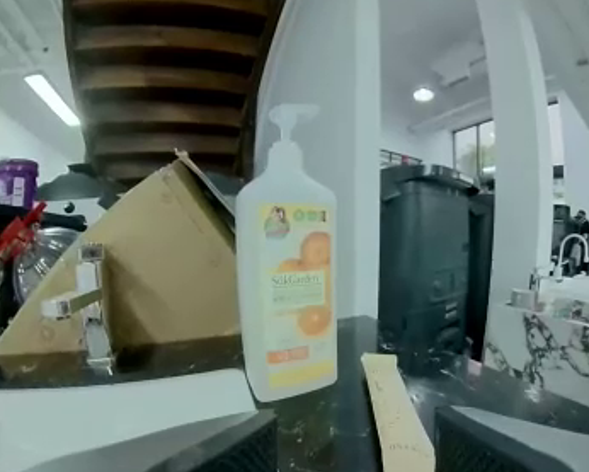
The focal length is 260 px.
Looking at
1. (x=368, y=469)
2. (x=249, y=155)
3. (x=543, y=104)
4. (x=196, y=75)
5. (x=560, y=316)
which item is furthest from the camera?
(x=249, y=155)

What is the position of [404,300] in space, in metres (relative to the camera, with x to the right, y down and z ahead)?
(0.438, 0.258, 0.948)

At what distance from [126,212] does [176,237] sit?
89mm

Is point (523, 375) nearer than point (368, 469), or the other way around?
point (368, 469)

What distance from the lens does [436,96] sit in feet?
15.817

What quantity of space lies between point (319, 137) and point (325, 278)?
0.952 metres

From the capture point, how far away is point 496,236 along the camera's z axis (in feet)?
3.521

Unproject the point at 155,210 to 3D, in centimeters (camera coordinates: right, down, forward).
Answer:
(-21.8, -4.4, 40.5)

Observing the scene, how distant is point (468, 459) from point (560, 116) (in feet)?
22.936

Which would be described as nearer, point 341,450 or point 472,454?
point 472,454

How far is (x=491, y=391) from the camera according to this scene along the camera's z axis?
199mm

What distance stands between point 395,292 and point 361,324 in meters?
0.570

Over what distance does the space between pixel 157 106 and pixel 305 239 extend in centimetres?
218.8

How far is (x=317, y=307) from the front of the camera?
0.257 metres

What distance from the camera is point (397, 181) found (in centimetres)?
98.1

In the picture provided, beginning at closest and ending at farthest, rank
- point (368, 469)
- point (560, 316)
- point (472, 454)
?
point (472, 454)
point (368, 469)
point (560, 316)

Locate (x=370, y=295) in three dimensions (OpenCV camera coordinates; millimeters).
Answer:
(250, 198, 817)

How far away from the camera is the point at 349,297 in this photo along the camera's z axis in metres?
0.828

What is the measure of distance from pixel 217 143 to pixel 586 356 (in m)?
2.620

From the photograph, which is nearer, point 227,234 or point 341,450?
point 341,450

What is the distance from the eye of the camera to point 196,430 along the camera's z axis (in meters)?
0.064

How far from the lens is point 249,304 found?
247 mm

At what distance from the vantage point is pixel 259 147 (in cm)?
243.2
